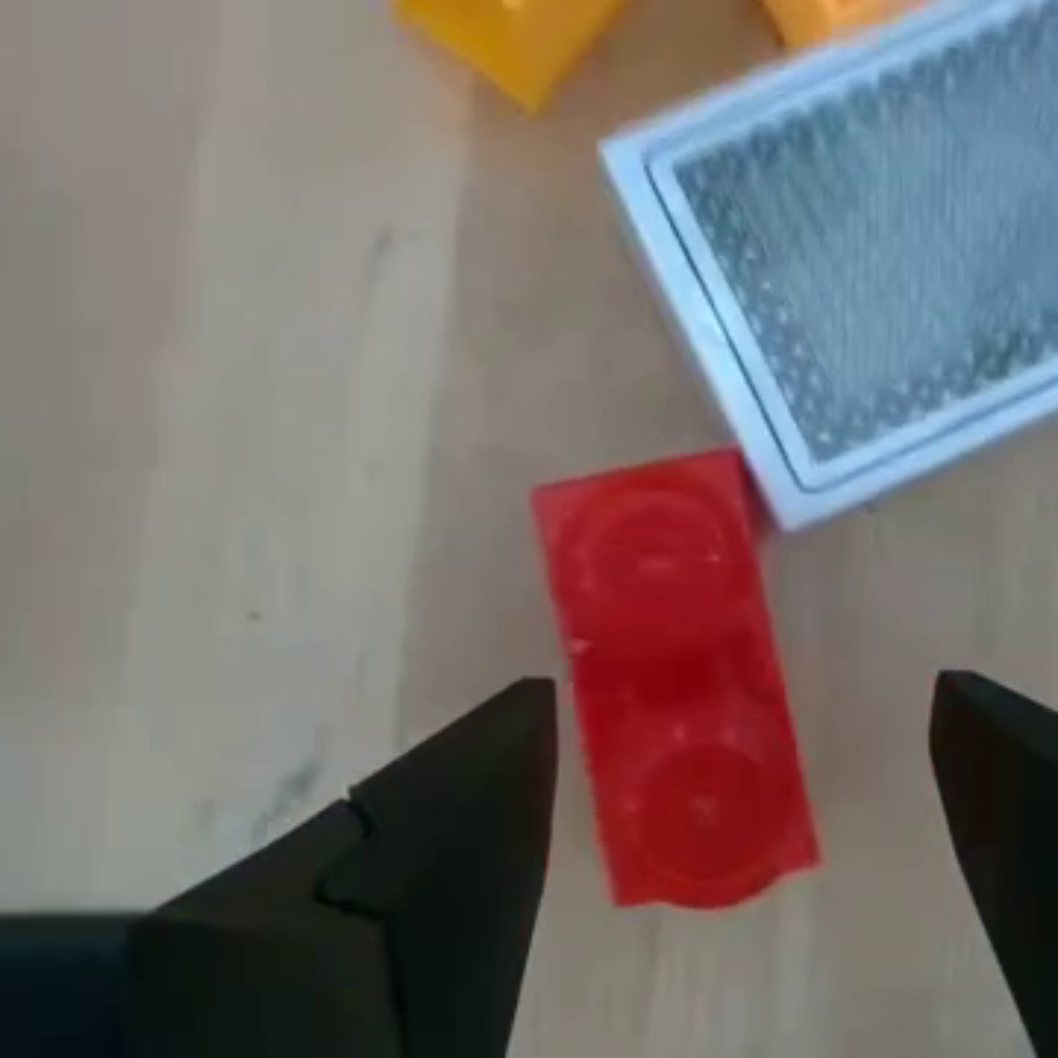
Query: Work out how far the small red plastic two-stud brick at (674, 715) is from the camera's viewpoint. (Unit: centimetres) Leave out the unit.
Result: 12.5
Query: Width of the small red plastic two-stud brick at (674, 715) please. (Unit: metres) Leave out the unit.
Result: 0.028
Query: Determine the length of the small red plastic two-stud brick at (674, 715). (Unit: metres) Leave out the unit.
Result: 0.059
